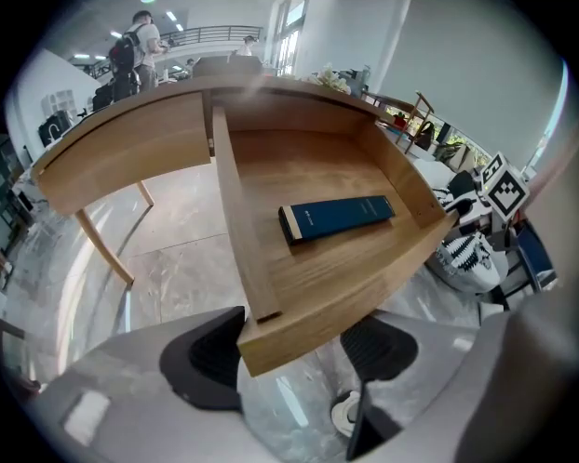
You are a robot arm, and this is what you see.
closer one? the point at (330,177) / the point at (367,211)
=> point at (367,211)
closer one? the point at (295,266) / the point at (400,225)
=> point at (295,266)
closer one? the point at (382,322) / the point at (283,134)
=> point at (382,322)
What's the camera's distance to the point at (277,172) in metres? Number only.
=> 0.195
Now find how far the point at (400,225) is from the point at (277,172). Measure in metres. Number only.
=> 0.229
Any idea how far the point at (295,266) is from the point at (330,177) in metres? Number only.
=> 0.161
how far away is the point at (283,134) from the point at (367,211)
Measure in metres. Number only.
=> 0.210
